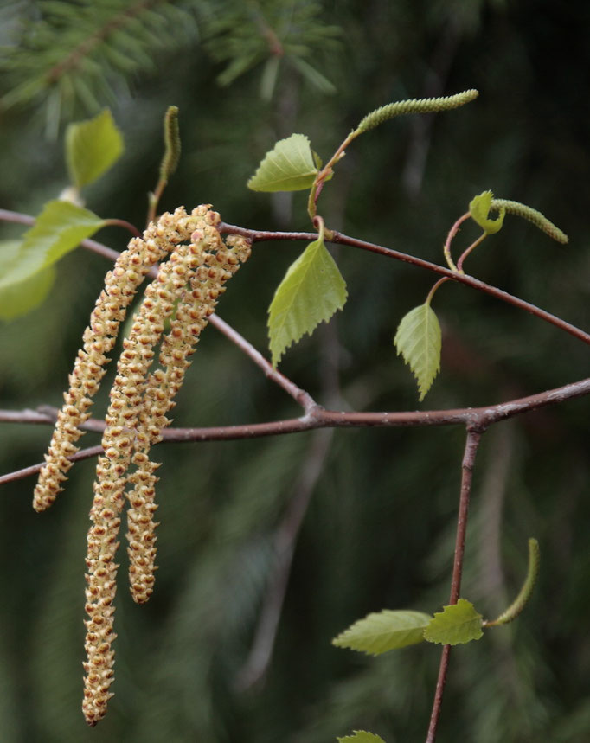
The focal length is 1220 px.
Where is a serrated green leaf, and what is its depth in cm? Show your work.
Pixel: (304, 297)
Opposite edges: (272, 364), (329, 253)
Span in pixels = √((329 - 272)² + (364 - 253)²) = 125 px
Physical span ≈ 1.7 cm
Distance = focal length · physical span / span in pixels = 1220 · 1.7 / 125 = 16.6 cm
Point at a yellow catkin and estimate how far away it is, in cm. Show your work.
Pixel: (124, 452)
Opposite edges: (86, 719), (179, 210)
Span in pixels = √((179 - 86)² + (719 - 210)²) = 517 px
Physical span ≈ 7.2 cm
Distance = focal length · physical span / span in pixels = 1220 · 7.2 / 517 = 17.0 cm
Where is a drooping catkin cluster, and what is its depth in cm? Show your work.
Pixel: (133, 408)
Opposite edges: (90, 724), (181, 209)
Span in pixels = √((181 - 90)² + (724 - 209)²) = 523 px
Physical span ≈ 7.3 cm
Distance = focal length · physical span / span in pixels = 1220 · 7.3 / 523 = 17.0 cm
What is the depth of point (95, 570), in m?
0.171
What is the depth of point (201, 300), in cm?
16.9
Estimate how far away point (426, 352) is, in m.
0.178
